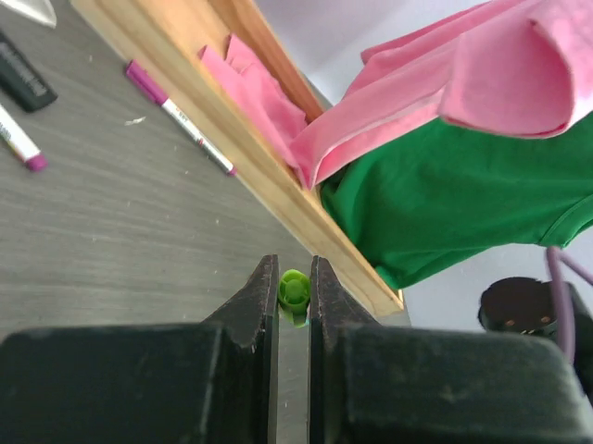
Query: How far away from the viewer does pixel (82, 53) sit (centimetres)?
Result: Depth: 28.0 cm.
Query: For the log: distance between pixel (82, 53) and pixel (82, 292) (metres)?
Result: Just about 0.189 m.
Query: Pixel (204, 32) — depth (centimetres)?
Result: Somewhere near 44.0 cm.
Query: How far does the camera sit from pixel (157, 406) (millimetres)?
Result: It's 30 mm away.
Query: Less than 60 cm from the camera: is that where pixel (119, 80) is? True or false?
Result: True
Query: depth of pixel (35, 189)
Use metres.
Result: 0.217 m from the camera.
